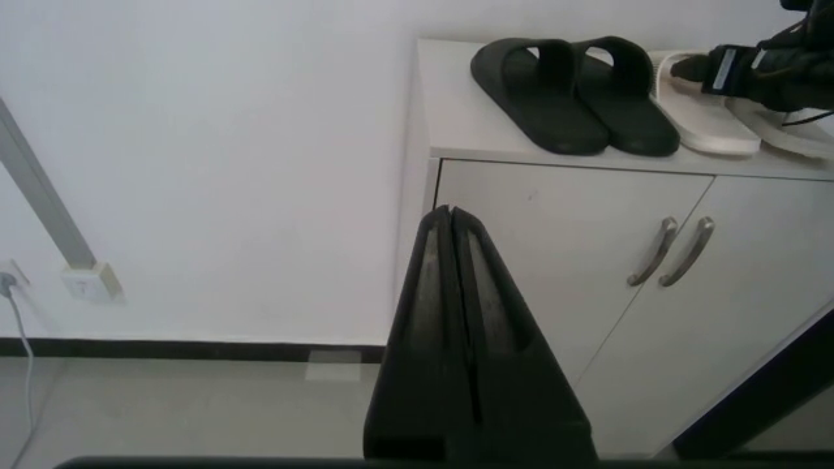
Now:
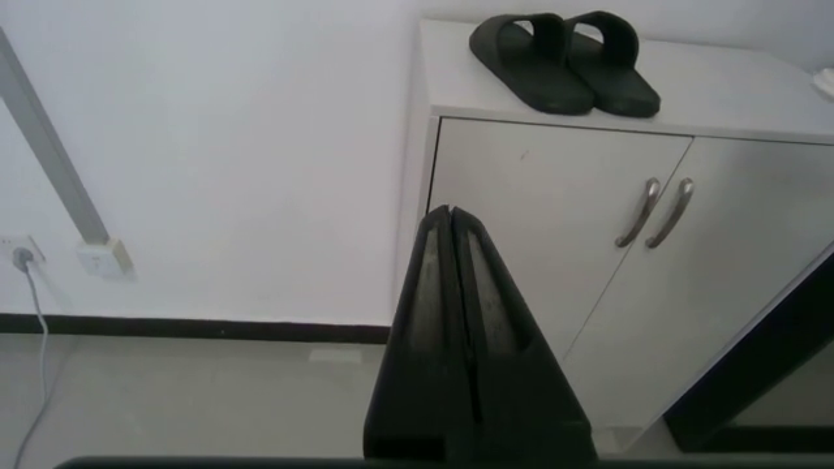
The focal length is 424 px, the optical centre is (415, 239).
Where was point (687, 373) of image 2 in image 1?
[698, 403]
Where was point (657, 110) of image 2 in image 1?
[676, 147]
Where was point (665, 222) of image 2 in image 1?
[681, 260]
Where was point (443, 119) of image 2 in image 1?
[444, 160]
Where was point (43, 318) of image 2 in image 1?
[27, 341]
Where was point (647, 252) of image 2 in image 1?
[660, 290]
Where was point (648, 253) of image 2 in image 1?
[662, 291]
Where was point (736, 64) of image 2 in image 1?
hidden
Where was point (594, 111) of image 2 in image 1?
[609, 149]
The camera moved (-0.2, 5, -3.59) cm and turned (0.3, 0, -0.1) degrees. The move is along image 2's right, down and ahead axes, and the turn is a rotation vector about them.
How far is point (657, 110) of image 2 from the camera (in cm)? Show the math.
Match in image 1: (676, 147)
Lens distortion: small
Without the rotation = (676, 147) rotated by (-0.3, 0, 0.1) degrees = (676, 150)
Shift in y = 150 − 110 = 40 px
Pixels from centre = 150 − 239 = -89 px
Depth = (focal length × move down − pixels from centre × move ahead) / shift = (424 × 5 − (-89) × (-3.59)) / 40 = (2120 − 319.51) / 40 = 1800.49 / 40 = 45.0 cm
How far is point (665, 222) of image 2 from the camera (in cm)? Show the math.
Match in image 1: (681, 260)
Lens distortion: small
Without the rotation = (681, 260) rotated by (-0.3, 0, 0.1) degrees = (681, 263)
Shift in y = 263 − 222 = 41 px
Pixels from centre = 263 − 239 = 24 px
Depth = (focal length × move down − pixels from centre × move ahead) / shift = (424 × 5 − 24 × (-3.59)) / 41 = (2120 − (-86.16)) / 41 = 2206.16 / 41 = 53.8 cm
